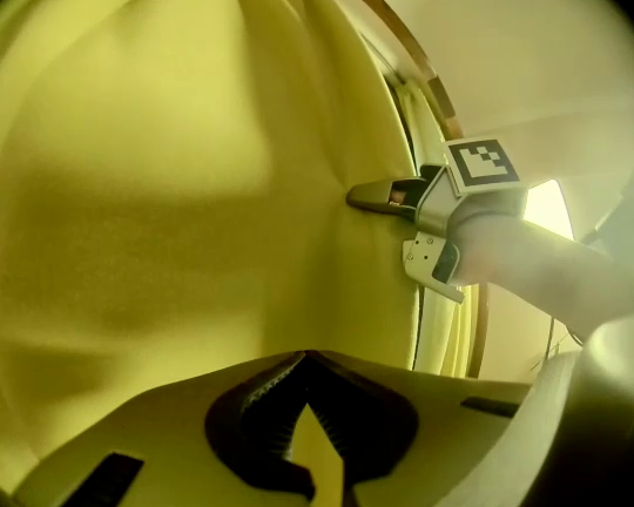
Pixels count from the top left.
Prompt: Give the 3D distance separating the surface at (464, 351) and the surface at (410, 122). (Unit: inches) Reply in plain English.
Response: A string stretched from the surface at (464, 351) to the surface at (410, 122) would measure 40.6 in.

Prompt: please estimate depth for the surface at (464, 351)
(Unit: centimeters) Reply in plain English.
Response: Along the camera's viewing axis, the surface at (464, 351) is 57.3 cm out.

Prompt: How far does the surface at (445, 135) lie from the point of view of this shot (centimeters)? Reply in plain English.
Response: The surface at (445, 135) sits 80.8 cm from the camera.

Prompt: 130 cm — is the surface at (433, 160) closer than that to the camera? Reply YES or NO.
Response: YES

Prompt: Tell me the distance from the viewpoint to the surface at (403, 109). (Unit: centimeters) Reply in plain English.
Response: The estimated depth of the surface at (403, 109) from the camera is 69.3 cm.

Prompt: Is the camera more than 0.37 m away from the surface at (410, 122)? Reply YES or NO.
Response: YES

